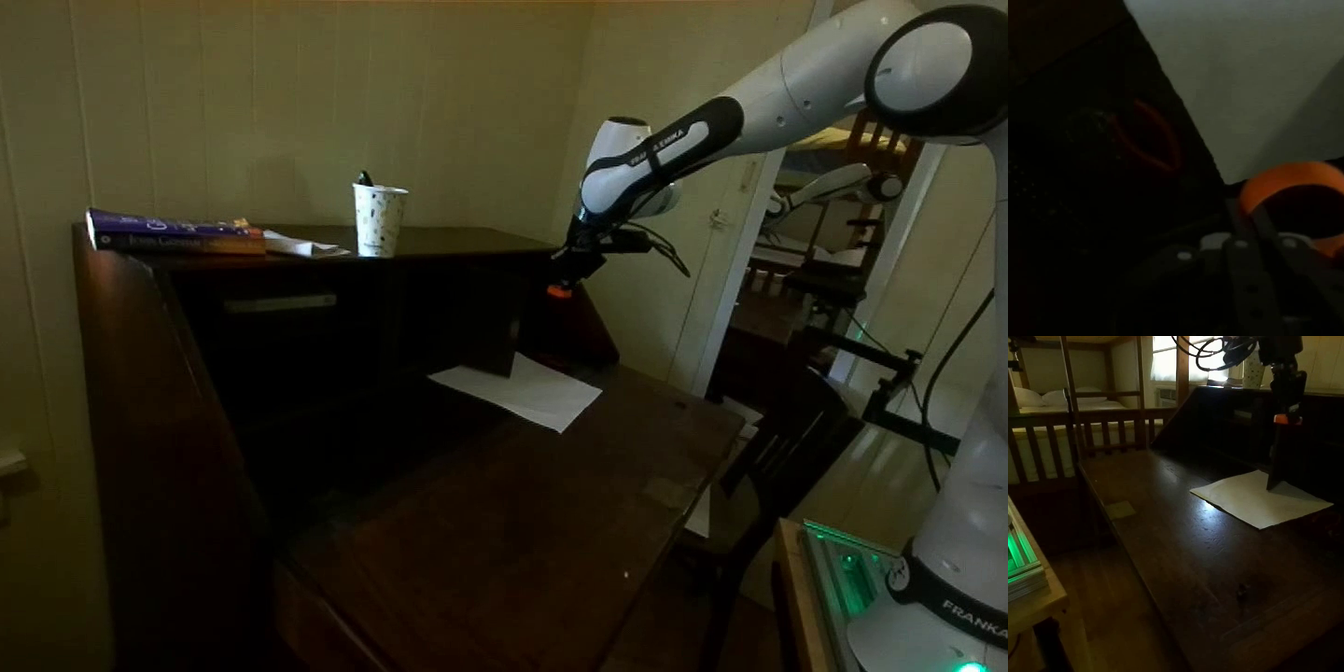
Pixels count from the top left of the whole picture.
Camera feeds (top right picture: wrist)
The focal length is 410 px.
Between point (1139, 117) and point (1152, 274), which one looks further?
point (1139, 117)

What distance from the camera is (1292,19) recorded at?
1.039ft

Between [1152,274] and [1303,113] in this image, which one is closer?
[1152,274]

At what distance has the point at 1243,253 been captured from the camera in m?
0.122

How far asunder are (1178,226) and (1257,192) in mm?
310

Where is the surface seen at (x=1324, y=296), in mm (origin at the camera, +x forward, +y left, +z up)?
(94, -34, -30)

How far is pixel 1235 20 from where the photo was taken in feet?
1.052

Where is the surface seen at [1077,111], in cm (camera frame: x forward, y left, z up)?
(38.5, 9.3, 5.3)

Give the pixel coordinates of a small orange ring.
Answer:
[1305,174]

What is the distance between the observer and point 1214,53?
0.339 meters

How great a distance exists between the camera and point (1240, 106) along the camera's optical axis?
1.205 ft

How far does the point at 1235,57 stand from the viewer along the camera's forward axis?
340 mm

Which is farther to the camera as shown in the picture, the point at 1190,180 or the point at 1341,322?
the point at 1190,180

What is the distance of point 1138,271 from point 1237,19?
0.260 meters

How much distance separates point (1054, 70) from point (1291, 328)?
32.3 centimetres

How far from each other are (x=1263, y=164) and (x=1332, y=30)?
0.138 metres

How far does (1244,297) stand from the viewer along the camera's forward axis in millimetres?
94

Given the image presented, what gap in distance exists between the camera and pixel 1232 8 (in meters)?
0.315
